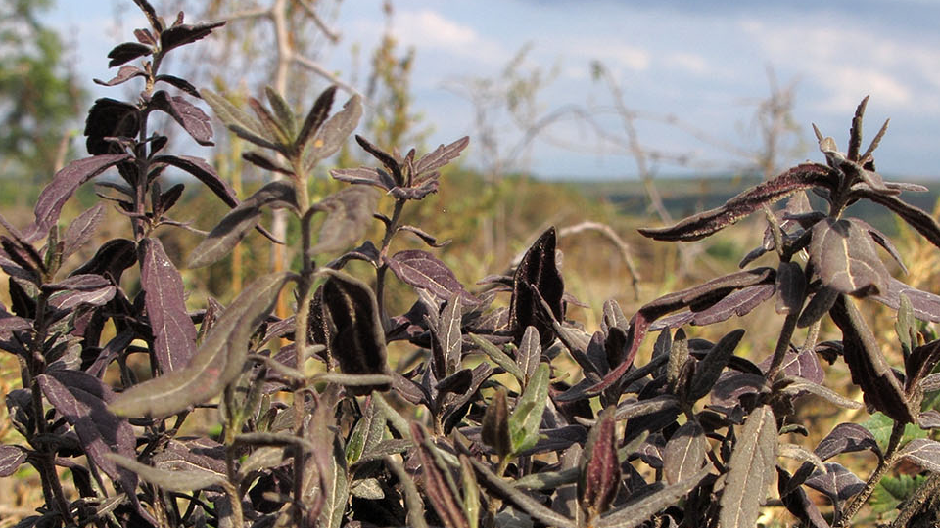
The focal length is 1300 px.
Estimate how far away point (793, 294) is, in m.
0.293
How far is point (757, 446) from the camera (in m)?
0.301
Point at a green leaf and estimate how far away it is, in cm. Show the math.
Location: (206, 358)
Opposite edges: (123, 417), (292, 277)
Apparent size = sqrt((292 - 123)^2 + (417 - 277)^2) = 219 px
True size ≈ 4.4 cm
Depth = focal length * true size / apparent size = 1300 * 4.4 / 219 = 26.1 cm
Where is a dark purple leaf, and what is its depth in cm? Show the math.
Location: (744, 204)
Opposite edges: (647, 237), (830, 170)
Apparent size = sqrt((830 - 647)^2 + (237 - 170)^2) = 195 px
True size ≈ 4.4 cm
Depth = focal length * true size / apparent size = 1300 * 4.4 / 195 = 29.3 cm
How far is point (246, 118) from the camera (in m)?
0.275
